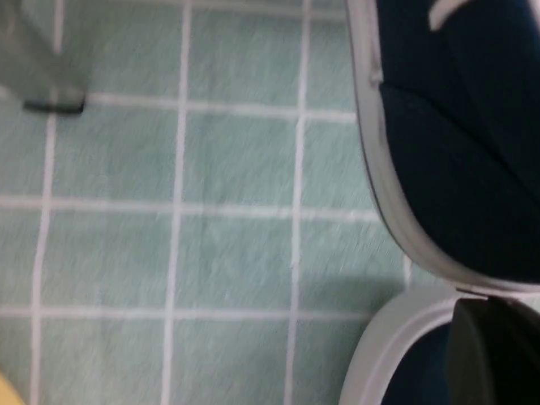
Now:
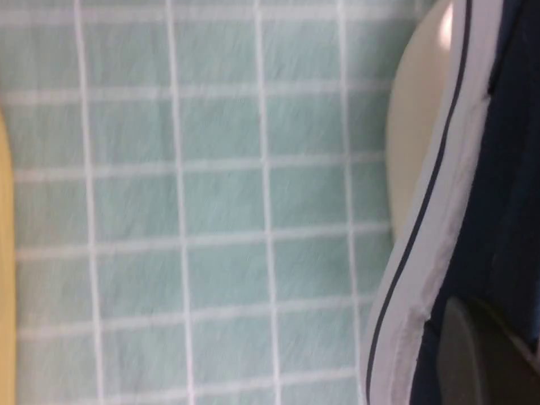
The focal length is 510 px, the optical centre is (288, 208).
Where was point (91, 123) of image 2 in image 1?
out of view
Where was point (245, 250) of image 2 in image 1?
out of view
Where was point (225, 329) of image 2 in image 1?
out of view
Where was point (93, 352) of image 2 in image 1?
out of view
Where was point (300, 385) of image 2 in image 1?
out of view
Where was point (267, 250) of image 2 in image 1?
out of view
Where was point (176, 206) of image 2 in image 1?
out of view
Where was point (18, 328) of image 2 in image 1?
out of view
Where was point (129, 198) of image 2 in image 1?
out of view
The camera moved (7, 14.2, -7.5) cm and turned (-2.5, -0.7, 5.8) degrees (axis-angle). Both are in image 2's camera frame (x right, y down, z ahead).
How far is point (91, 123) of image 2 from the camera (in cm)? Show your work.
Same point in image 1: out of view, so can't triangulate
Depth ≈ 27.3 cm
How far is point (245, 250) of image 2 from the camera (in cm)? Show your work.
Same point in image 1: out of view, so can't triangulate
Depth ≈ 28.5 cm
